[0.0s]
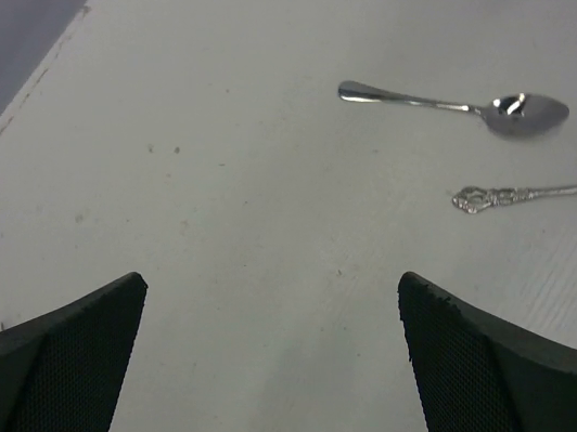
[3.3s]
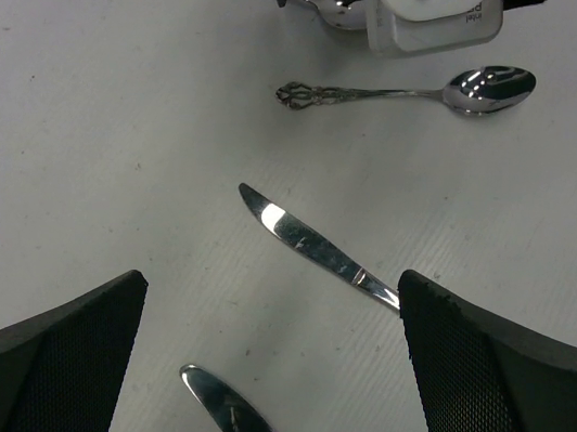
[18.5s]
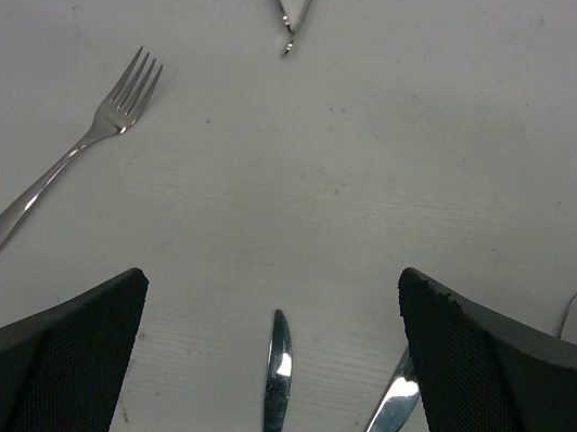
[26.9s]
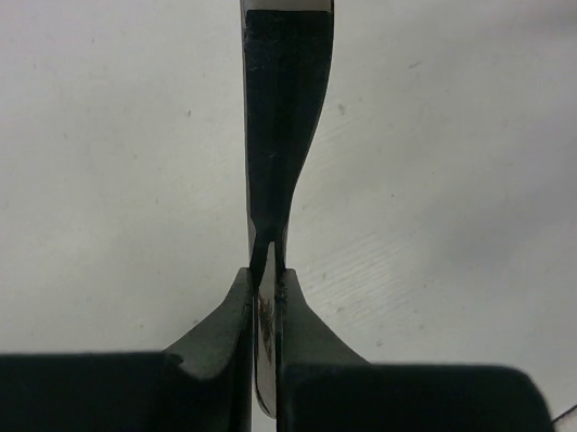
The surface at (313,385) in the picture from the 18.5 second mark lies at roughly eleven inches from the camera.
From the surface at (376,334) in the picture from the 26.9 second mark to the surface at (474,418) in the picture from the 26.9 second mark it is ten inches.
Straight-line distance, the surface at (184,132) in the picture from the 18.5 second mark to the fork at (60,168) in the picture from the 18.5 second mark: three inches.
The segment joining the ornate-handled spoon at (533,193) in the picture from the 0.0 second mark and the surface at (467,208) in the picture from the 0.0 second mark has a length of two inches.
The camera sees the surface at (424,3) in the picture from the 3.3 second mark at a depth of five inches.
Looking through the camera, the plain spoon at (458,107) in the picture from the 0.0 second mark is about thirteen inches away.
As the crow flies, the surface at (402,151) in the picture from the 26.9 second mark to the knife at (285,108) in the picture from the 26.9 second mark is eight inches.
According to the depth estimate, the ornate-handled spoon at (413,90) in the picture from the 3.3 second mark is eleven inches from the camera.
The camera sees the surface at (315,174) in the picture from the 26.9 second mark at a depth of eleven inches.
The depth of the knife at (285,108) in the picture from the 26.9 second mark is four inches.
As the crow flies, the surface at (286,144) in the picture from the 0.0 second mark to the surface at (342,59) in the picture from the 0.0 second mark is four inches.
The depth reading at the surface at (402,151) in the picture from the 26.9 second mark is eleven inches.
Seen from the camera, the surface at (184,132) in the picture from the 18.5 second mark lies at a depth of twelve inches.
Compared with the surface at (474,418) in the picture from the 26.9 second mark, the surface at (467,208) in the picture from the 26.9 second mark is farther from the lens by ten inches.
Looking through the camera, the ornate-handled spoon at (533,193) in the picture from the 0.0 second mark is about twelve inches away.
